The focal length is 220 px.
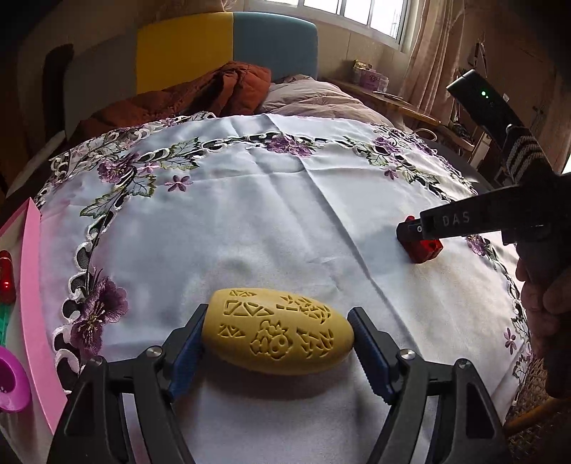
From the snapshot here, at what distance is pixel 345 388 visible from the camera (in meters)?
0.096

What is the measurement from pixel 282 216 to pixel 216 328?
113 mm

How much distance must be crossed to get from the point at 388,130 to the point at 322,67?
922 mm

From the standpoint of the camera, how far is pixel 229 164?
0.220 metres

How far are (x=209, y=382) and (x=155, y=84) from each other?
3.008 ft

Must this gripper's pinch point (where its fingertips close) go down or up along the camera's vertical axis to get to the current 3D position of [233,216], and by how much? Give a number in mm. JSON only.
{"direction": "up", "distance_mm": 61}

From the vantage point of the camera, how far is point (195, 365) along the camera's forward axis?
82 mm

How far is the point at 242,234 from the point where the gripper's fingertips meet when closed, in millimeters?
60

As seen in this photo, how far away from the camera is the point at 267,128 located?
0.298 metres

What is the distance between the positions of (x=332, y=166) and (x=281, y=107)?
1.219ft

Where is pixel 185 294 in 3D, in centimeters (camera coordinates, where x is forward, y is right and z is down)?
(12.1, -5.7, 2.7)

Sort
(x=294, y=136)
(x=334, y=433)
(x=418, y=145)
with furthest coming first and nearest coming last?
(x=418, y=145), (x=294, y=136), (x=334, y=433)

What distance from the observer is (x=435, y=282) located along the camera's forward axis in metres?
0.152

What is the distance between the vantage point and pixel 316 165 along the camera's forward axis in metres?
0.243

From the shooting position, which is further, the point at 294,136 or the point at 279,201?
the point at 294,136

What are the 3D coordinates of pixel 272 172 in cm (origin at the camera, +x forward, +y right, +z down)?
(22.0, -0.8, -8.1)

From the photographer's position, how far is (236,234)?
0.158 metres

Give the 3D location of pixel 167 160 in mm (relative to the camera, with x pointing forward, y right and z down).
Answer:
(217, -132, -104)

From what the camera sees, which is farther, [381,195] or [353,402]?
[381,195]

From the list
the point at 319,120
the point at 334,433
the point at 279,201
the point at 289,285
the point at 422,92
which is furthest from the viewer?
the point at 422,92

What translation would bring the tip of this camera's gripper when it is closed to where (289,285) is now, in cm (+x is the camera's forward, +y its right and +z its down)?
(0.6, 0.6, -1.3)

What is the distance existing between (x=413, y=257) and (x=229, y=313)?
15.7 centimetres

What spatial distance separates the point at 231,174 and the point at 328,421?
0.218 m

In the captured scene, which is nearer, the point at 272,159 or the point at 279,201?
the point at 279,201

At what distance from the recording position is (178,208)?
0.550 feet

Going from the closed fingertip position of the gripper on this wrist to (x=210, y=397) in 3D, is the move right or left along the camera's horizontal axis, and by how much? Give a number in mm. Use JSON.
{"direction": "left", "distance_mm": 34}

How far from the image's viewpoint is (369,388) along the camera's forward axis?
0.095m
